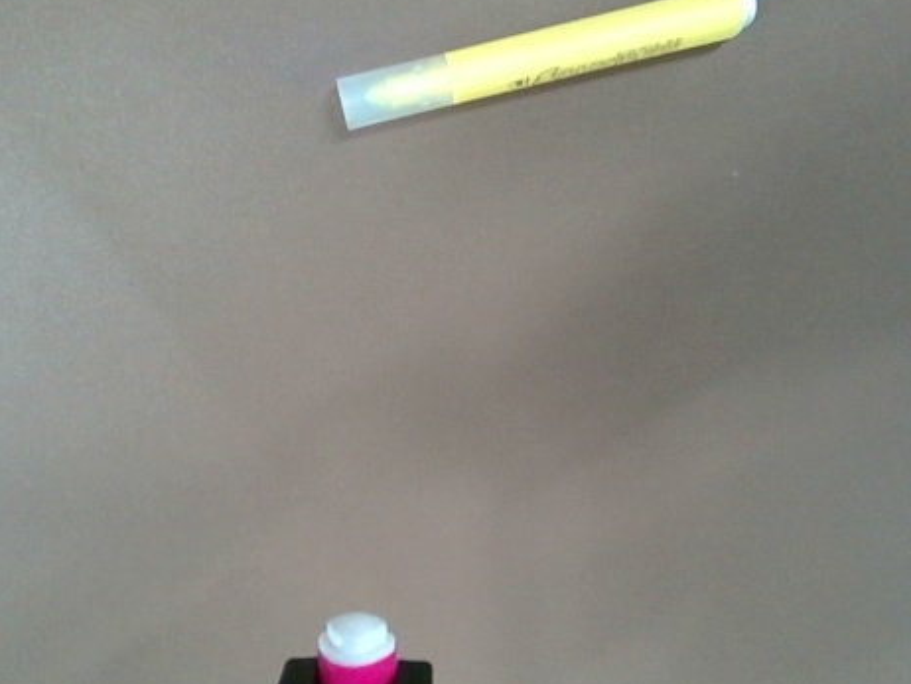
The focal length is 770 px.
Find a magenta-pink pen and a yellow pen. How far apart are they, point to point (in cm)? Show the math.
Magenta-pink pen: at (357, 663), depth ≈ 14.1 cm
Yellow pen: at (699, 18), depth ≈ 23.2 cm
Offset in the image plane ≈ 19.5 cm
Depth offset = 23.2 − 14.1 = 9.1 cm
Straight-line distance = √(offset in the image plane² + depth offset²) = √(19.5² + 9.1²) = 21.5 cm
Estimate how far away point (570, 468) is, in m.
0.297
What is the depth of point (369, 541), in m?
0.303
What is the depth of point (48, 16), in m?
0.231
